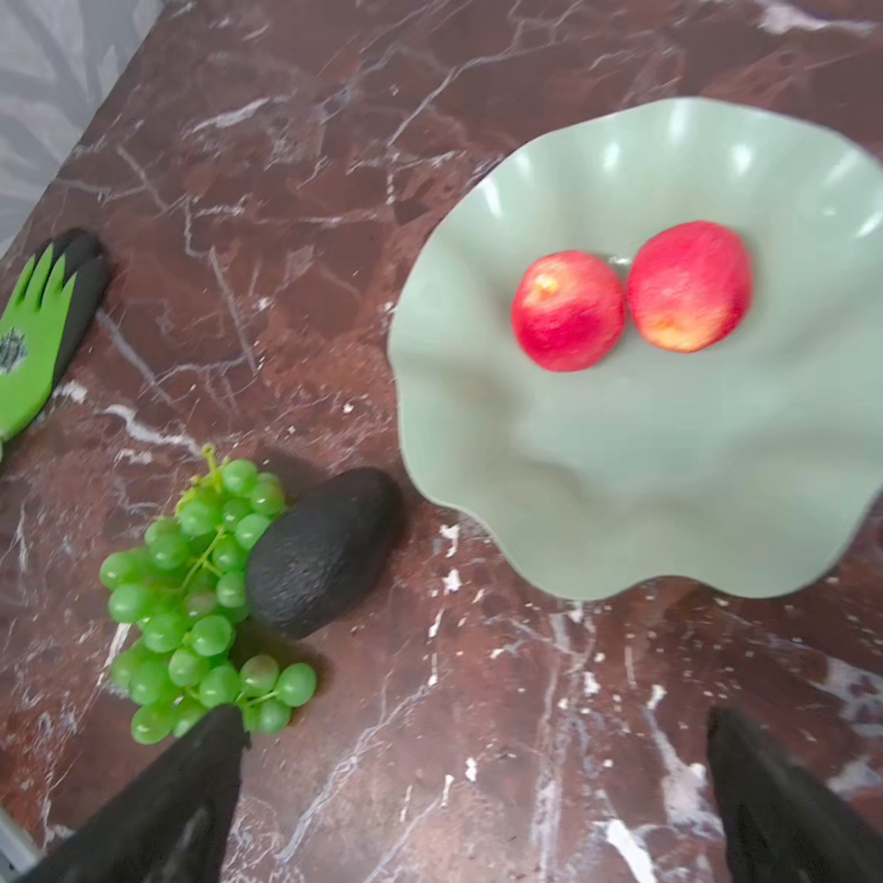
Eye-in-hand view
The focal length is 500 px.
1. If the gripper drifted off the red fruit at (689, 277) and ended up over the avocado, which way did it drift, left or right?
left
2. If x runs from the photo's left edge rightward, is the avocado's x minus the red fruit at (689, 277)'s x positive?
no
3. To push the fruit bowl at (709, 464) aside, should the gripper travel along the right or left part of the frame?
right
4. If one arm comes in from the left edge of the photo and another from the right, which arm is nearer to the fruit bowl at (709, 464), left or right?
right
